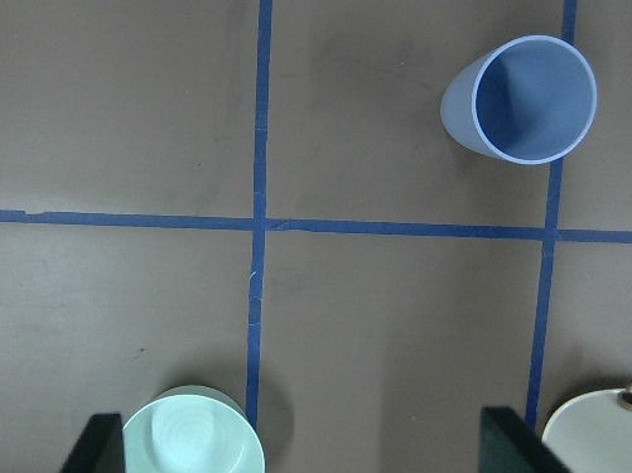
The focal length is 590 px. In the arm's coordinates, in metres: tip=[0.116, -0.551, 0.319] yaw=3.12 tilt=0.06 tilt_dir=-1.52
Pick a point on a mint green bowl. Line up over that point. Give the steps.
Mint green bowl: at (194, 454)
Going straight down, the gripper lands at: (272, 260)
Offset right in the picture ≈ -0.068 m
Offset up in the picture ≈ -0.167 m
Picture right, in the arm's axes = (cos(yaw), sin(yaw)) = (cos(3.12), sin(3.12)) = (-1.000, 0.022)
Picture up, in the arm's axes = (-sin(yaw), cos(yaw)) = (-0.022, -1.000)
Move = offset right × picture right + offset up × picture up = -0.068 × (-1.000, 0.022) + (-0.167) × (-0.022, -1.000) = (0.072, 0.166) m
Goal = tip + move = (0.116, -0.551) + (0.072, 0.166) = (0.188, -0.385) m
Distance to move = √(0.072² + 0.166²) = 0.181 m
Already lined up (within 0.02 m)? 0.181 ≥ 0.02, so no
